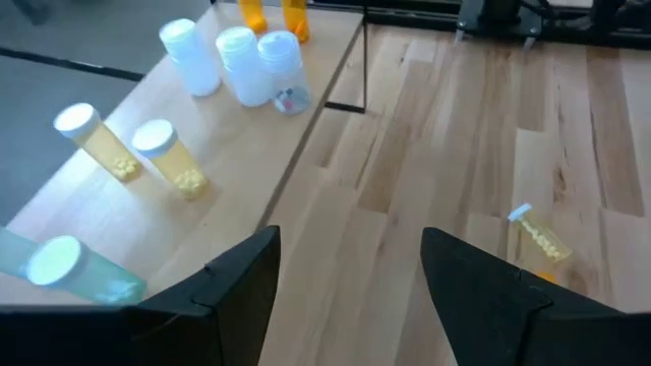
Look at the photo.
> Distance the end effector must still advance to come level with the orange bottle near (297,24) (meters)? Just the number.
0.275
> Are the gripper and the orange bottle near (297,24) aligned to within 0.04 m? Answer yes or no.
No
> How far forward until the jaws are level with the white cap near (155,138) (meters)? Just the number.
0.106
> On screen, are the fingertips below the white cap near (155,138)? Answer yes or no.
Yes
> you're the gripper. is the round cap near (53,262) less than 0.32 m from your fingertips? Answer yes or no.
Yes
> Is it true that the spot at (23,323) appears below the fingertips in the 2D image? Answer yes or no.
Yes
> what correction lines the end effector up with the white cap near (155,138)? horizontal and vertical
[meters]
left by 0.118 / up by 0.013
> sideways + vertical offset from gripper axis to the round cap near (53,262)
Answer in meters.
left by 0.147 / down by 0.036
